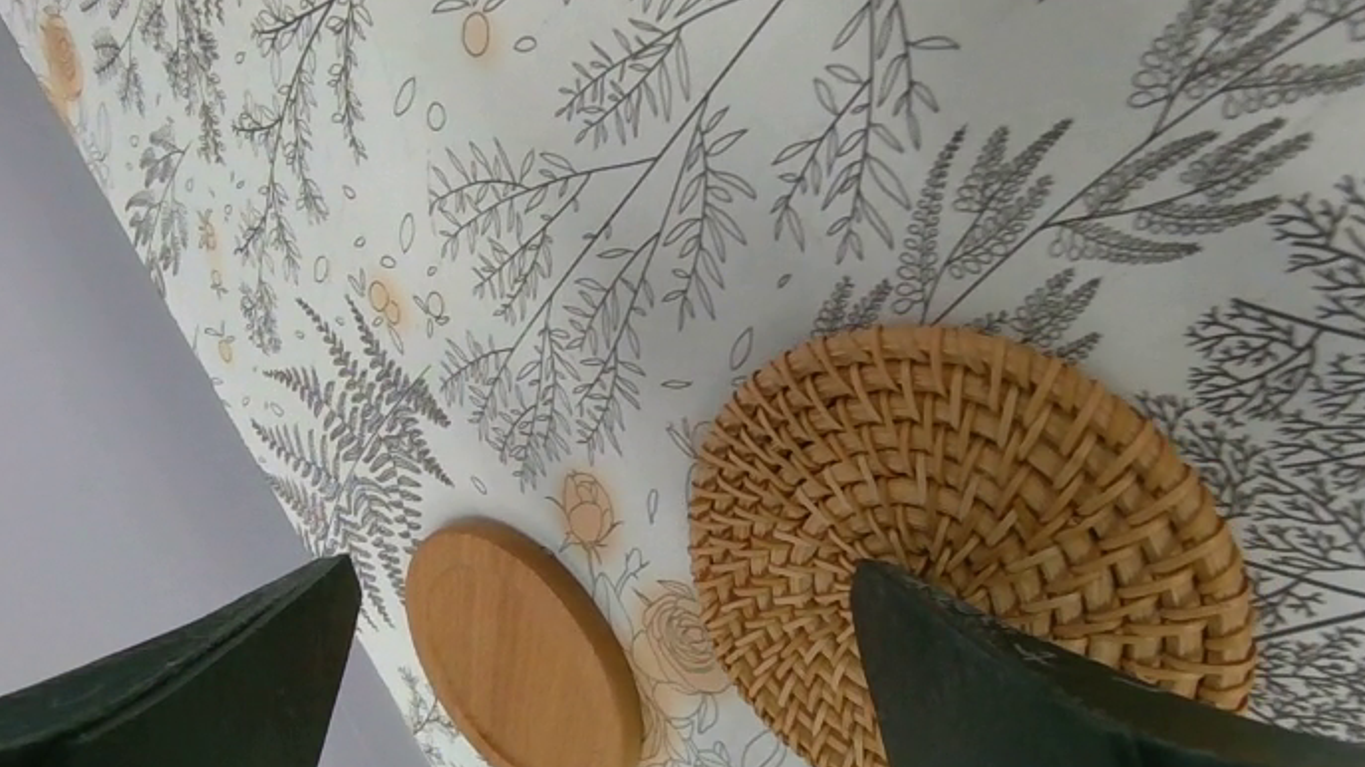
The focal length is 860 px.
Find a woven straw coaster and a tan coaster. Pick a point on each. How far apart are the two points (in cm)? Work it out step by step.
Woven straw coaster: pixel (918, 448), depth ≈ 13.9 cm
Tan coaster: pixel (515, 642), depth ≈ 23.5 cm
Difference in the image plane ≈ 9.2 cm
Depth difference = 23.5 - 13.9 = 9.6 cm
Total distance = √(difference in the image plane² + depth difference²) = √(9.2² + 9.6²) = 13.3 cm
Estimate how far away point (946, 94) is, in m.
0.122
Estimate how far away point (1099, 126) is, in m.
0.111
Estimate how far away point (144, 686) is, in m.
0.088
